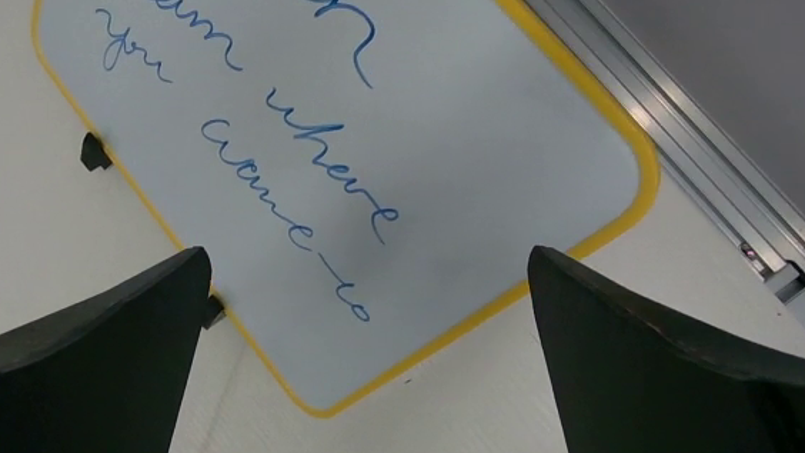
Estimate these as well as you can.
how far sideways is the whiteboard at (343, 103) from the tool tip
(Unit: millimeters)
12 millimeters to the left
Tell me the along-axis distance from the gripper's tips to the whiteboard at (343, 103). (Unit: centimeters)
11.6 centimeters
